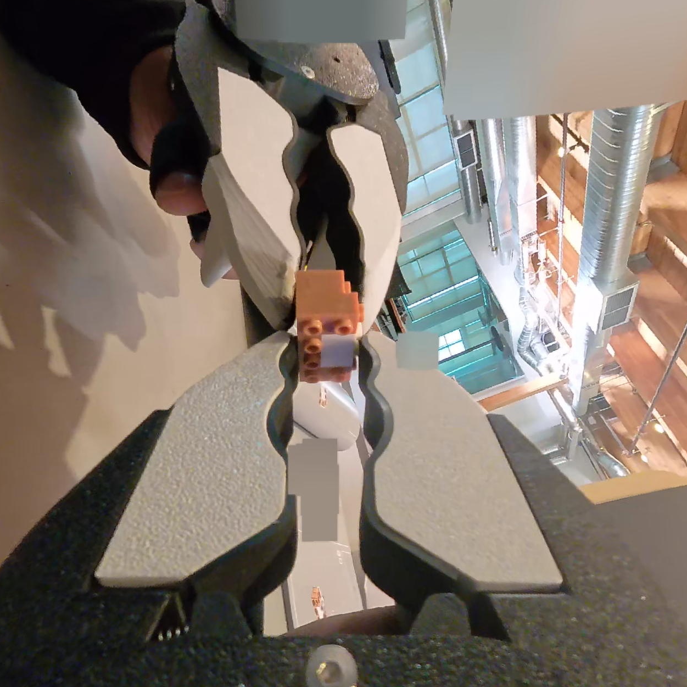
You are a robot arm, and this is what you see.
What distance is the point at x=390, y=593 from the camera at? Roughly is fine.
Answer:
Close to 7 cm.
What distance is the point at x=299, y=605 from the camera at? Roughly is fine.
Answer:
Close to 25 cm.
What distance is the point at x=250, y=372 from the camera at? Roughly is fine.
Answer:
Close to 11 cm.
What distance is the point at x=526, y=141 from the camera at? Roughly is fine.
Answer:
Close to 520 cm.
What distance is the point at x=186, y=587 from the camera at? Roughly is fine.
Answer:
Close to 6 cm.
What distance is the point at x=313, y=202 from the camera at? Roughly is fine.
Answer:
Close to 18 cm.
